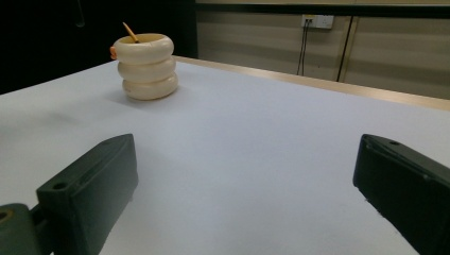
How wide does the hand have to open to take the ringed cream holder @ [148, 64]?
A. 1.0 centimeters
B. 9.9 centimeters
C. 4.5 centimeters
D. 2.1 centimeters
B
